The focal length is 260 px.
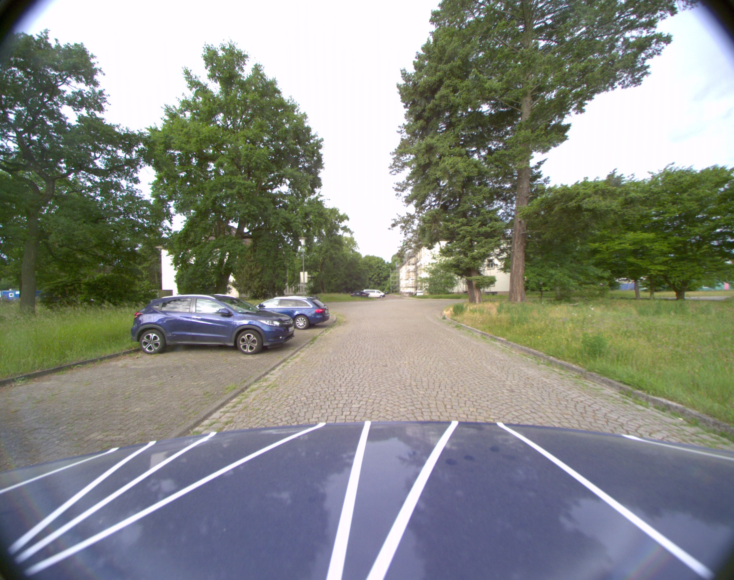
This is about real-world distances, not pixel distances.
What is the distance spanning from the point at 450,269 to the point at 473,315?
7.07 metres

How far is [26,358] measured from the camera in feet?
17.6

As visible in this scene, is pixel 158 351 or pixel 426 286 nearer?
pixel 158 351

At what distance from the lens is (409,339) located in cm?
885

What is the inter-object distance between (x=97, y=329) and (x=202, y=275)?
17.3m

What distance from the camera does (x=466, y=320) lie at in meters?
12.8

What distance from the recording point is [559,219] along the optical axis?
14660mm

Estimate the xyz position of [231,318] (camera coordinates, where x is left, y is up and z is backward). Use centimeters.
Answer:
(363, -67, -682)

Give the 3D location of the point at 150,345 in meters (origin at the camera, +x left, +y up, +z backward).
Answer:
(5.72, -1.37, -6.75)

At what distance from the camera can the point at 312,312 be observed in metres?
11.4

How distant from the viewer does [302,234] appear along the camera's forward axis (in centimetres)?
2954

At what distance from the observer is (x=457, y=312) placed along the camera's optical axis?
47.2ft

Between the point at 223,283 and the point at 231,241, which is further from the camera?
the point at 223,283

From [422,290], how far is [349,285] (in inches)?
1126

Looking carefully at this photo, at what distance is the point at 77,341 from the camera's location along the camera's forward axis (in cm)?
653

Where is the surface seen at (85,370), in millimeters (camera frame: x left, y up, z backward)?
(6404, -1764, -5844)

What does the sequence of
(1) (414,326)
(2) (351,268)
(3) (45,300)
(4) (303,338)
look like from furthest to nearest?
(2) (351,268), (3) (45,300), (1) (414,326), (4) (303,338)

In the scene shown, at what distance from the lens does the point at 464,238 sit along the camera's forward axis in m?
17.5

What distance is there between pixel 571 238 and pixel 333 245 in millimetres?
53201

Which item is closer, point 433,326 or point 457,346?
point 457,346

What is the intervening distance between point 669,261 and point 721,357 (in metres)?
25.9

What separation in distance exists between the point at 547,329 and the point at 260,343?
9029 millimetres

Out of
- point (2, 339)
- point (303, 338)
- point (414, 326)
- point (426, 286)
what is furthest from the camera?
point (426, 286)
